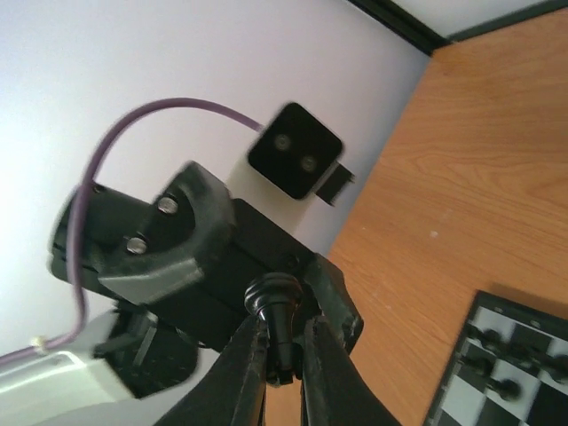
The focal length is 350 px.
point 533,330 depth (centimeters) = 26
point 239,391 depth (centimeters) = 5
point 121,67 depth (centimeters) = 56
point 187,195 depth (centimeters) = 15
point 163,260 depth (centimeters) = 12
